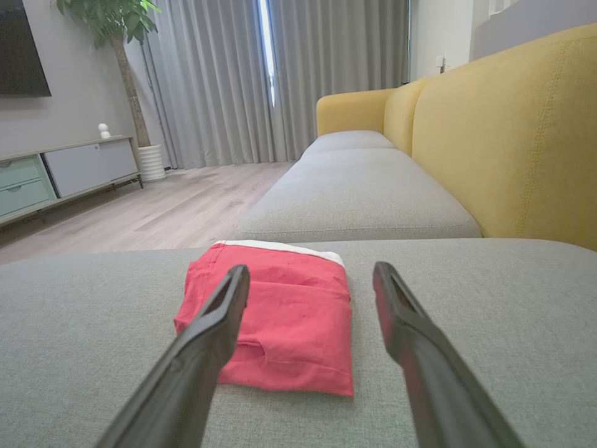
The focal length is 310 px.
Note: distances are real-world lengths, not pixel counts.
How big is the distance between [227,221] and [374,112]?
1620 mm

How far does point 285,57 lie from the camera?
135.45 inches

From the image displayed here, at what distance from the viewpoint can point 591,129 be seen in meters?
0.48

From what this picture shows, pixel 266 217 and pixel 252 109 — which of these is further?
pixel 252 109

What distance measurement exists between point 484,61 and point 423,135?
0.52 m

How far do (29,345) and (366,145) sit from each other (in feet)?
5.39

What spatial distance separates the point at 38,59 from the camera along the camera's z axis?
7.631 feet

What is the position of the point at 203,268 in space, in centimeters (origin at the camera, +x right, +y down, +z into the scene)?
(-9.7, 4.6, 31.2)

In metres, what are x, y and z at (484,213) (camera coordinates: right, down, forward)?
(0.408, -0.023, 0.661)

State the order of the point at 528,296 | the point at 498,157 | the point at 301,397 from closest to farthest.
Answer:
the point at 301,397 → the point at 528,296 → the point at 498,157

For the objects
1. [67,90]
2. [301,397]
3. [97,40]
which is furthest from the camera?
[97,40]

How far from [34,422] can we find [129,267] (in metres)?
0.26

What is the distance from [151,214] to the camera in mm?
2149

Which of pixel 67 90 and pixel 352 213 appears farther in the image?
pixel 67 90

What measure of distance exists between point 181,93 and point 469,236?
12.674 feet

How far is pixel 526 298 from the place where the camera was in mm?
302

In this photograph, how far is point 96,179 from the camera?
2.48m

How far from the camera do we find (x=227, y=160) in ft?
12.80

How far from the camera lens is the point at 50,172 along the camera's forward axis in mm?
2105

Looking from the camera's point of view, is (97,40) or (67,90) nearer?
(67,90)

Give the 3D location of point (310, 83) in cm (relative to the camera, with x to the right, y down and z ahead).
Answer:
(13.5, -153.2, 348.2)

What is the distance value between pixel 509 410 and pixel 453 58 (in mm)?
2103

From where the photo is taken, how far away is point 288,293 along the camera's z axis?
0.873 feet
